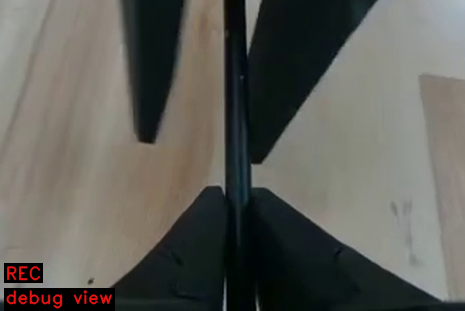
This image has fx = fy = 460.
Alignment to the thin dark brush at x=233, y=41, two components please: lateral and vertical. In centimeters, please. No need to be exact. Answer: left by 0; up by 4
